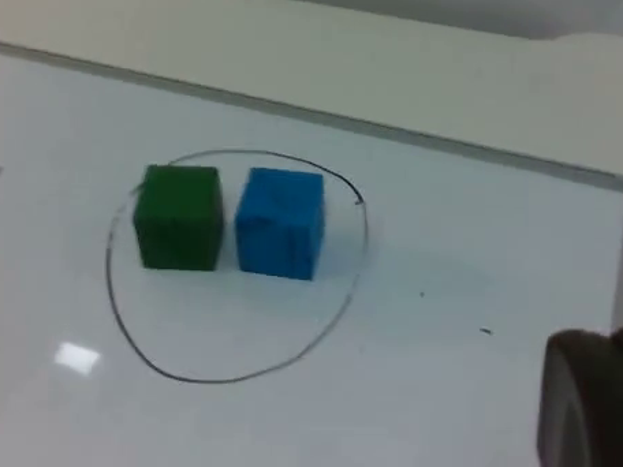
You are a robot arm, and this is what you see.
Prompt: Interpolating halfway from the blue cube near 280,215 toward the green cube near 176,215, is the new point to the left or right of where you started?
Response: Left.

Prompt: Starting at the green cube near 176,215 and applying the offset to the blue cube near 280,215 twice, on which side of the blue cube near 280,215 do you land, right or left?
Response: Right.

